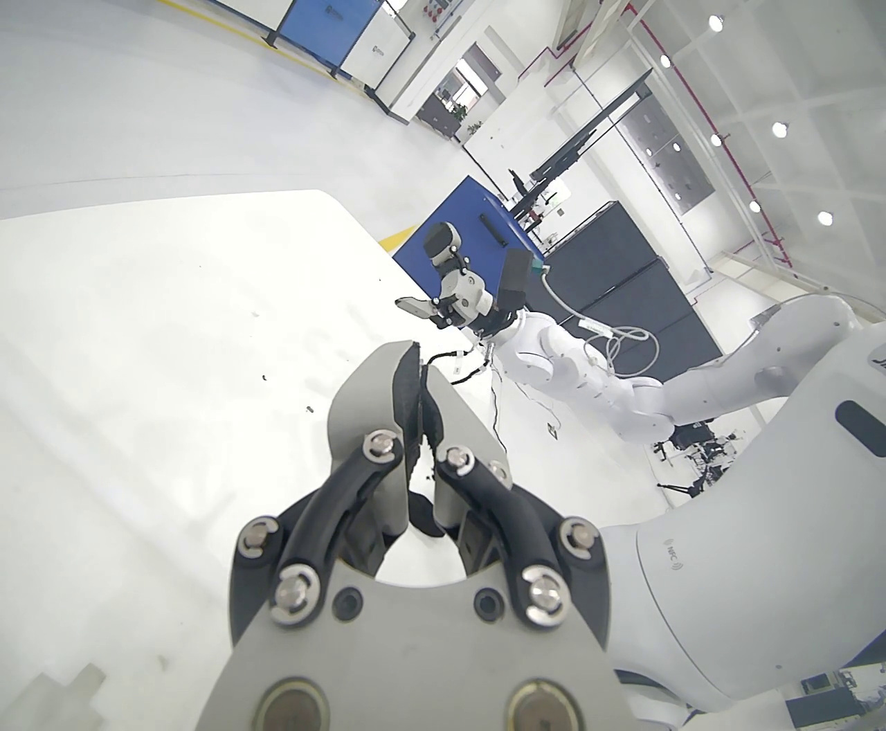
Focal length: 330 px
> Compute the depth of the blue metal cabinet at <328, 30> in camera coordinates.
~142.2 in.
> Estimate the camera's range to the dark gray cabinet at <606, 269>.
~144.7 in.
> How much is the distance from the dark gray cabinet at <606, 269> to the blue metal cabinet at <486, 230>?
~125.8 in.
